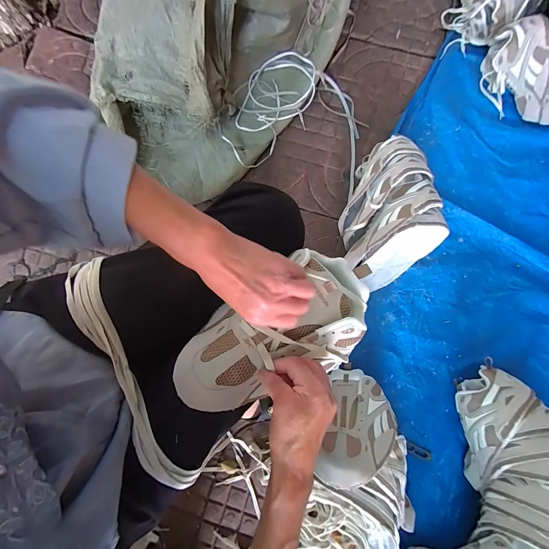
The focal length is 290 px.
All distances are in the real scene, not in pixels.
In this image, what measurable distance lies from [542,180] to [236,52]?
2.744ft

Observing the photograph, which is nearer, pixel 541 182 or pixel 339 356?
pixel 339 356

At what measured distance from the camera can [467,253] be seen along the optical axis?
0.72 metres

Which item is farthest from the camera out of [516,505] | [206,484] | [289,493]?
[206,484]

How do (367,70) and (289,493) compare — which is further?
(367,70)

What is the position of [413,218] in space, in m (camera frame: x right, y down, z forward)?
(0.273, -0.109, 0.565)

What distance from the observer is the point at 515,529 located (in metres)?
0.48

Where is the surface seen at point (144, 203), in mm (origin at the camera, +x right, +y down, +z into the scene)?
(-104, -57, 232)

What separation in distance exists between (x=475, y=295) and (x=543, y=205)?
296mm

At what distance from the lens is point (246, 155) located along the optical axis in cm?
73.5

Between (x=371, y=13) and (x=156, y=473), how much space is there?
116.9 centimetres

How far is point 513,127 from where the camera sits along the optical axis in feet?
2.47

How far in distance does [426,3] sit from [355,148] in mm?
510

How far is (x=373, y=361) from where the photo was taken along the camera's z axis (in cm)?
67.3

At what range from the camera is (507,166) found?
29.13 inches

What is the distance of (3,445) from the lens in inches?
8.70

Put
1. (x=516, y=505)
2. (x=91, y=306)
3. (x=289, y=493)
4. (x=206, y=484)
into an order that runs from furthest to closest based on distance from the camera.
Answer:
1. (x=206, y=484)
2. (x=516, y=505)
3. (x=91, y=306)
4. (x=289, y=493)

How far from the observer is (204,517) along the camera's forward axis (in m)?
0.64

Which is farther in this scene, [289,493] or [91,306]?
[91,306]

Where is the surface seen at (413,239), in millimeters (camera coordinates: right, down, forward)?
(332, -85, 688)

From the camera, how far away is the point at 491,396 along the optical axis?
55.6 cm

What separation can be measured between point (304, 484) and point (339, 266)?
0.767ft

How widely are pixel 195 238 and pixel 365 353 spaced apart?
0.55 meters
